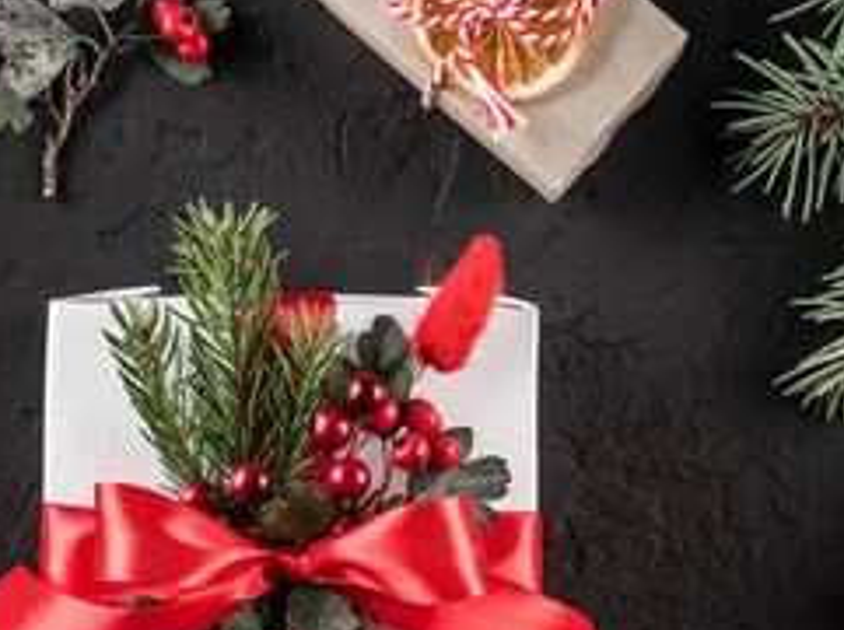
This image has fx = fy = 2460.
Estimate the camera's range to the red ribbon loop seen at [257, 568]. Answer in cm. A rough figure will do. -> 74
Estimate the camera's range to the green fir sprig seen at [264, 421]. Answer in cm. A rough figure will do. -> 75
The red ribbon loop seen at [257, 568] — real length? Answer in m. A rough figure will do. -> 0.13
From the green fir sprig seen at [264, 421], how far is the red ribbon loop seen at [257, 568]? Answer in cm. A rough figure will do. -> 4
